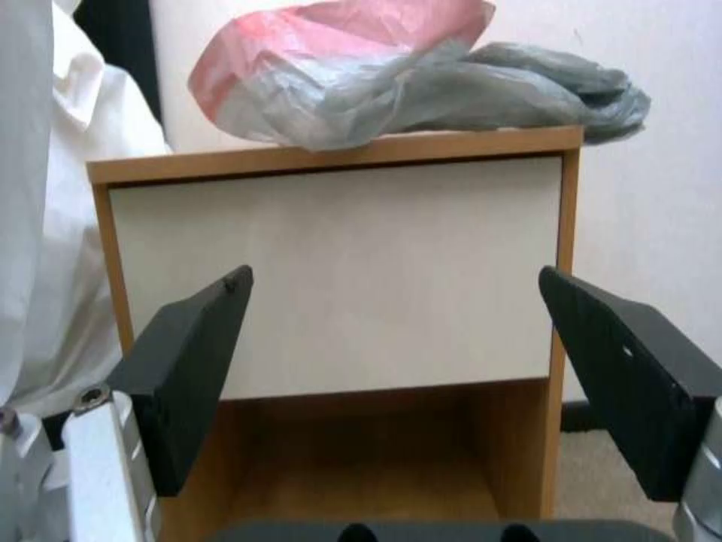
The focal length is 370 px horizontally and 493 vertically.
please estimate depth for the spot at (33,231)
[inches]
6.8 inches
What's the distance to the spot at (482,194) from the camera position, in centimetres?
28.7 centimetres
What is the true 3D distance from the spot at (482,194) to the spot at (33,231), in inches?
10.9 inches
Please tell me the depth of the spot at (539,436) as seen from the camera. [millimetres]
352 millimetres
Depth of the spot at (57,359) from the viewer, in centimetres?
30.9 centimetres
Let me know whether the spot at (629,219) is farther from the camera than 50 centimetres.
Yes
